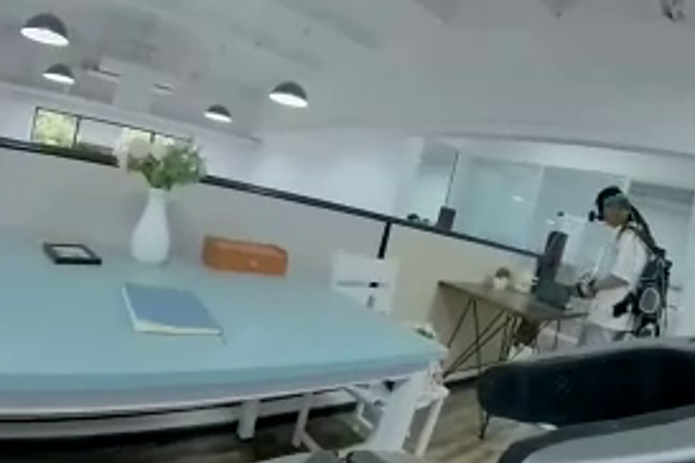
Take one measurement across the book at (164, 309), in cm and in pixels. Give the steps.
True size ~ 15.0 cm
Edge pixels: (129, 306), (212, 315)
Size in pixels = sqrt((212 - 129)**2 + (315 - 306)**2) = 83 px
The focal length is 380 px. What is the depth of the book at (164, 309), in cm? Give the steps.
Depth = focal length * true size / size in pixels = 380 * 15.0 / 83 = 68.7 cm
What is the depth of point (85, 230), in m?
1.031
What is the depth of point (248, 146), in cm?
616.5
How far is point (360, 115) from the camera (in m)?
5.200
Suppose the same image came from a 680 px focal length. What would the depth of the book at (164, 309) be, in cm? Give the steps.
Depth = focal length * true size / size in pixels = 680 * 15.0 / 83 = 122.9 cm
